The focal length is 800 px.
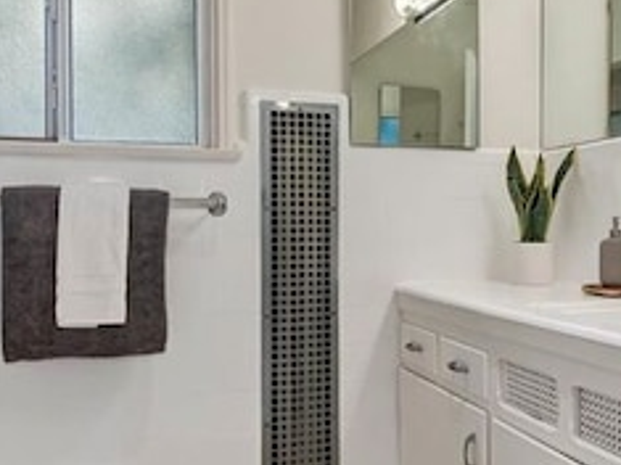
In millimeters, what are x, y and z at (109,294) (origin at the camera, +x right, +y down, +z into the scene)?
(-496, 163, 2200)

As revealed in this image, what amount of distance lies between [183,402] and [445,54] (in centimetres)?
135

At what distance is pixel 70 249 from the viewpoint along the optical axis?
2190 mm

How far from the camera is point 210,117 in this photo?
7.94ft

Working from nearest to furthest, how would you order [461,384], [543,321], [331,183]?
[543,321]
[461,384]
[331,183]

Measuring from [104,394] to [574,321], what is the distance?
1388 millimetres

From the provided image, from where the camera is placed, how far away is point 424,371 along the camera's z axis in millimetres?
2309

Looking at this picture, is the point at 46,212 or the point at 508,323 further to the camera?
the point at 46,212

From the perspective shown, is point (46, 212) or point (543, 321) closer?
point (543, 321)

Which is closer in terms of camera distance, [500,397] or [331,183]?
[500,397]

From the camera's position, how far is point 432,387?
2244mm

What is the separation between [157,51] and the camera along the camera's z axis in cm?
249

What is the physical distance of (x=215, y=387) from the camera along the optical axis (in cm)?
243

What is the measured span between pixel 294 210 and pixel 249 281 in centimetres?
25

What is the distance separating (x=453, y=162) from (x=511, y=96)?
1.05 feet

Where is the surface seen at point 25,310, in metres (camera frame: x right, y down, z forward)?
(-0.69, 0.20, 2.18)

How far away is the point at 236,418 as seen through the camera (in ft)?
7.98

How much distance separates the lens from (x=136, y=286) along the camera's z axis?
2.24m

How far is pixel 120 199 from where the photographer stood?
222 cm

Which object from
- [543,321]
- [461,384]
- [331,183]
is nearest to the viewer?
[543,321]

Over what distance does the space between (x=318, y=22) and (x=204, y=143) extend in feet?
1.65

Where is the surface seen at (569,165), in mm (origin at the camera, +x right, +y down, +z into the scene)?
(837, -216, 2485)

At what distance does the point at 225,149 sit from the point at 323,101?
0.33 m
